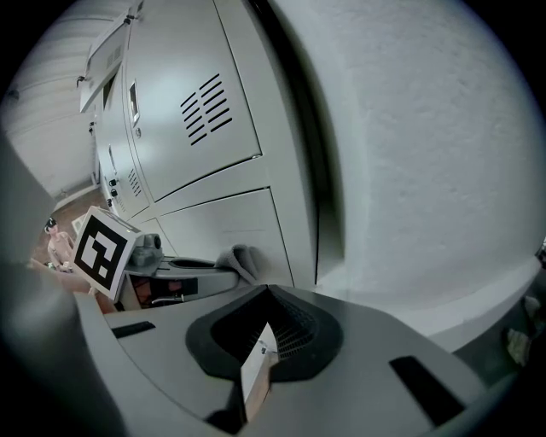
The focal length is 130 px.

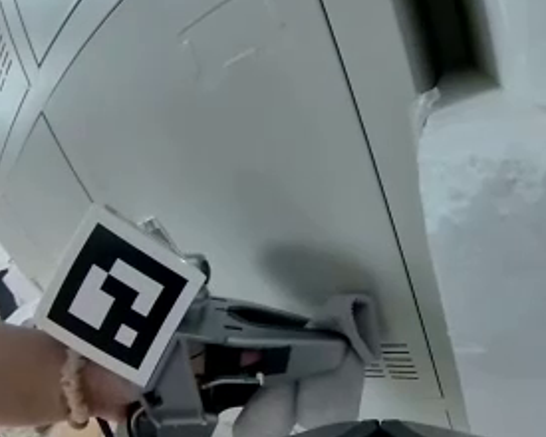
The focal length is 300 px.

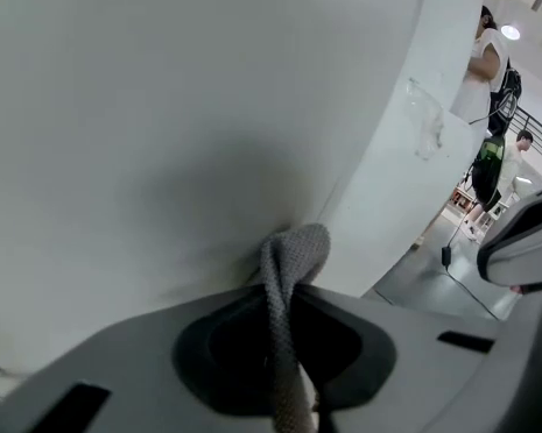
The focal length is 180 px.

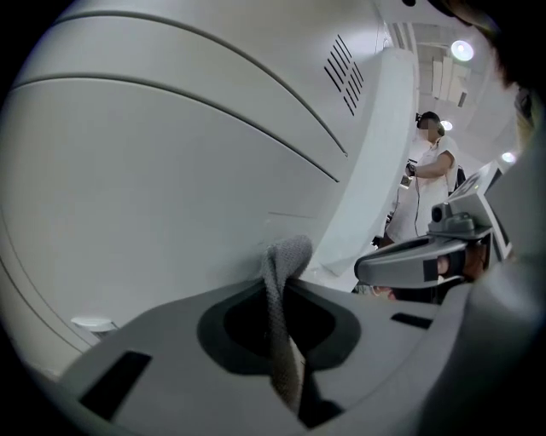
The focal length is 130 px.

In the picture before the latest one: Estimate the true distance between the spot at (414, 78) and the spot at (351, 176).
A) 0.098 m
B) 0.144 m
A)
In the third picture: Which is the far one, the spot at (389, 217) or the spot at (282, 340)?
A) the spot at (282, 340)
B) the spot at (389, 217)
B)
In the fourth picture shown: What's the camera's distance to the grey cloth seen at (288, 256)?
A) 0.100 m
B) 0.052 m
A)
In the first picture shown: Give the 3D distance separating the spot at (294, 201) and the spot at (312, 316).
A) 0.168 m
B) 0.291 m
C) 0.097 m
C)
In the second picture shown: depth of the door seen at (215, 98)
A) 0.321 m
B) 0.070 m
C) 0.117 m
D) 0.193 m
D)
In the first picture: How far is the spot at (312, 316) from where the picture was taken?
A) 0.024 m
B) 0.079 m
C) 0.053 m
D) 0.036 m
C)
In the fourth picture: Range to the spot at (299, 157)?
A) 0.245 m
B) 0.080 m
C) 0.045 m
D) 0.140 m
B)
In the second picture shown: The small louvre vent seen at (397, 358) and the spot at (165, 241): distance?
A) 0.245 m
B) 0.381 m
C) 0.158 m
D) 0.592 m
A)
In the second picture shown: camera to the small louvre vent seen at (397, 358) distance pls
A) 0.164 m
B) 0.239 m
B)
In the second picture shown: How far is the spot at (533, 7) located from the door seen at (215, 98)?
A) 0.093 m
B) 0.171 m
B)
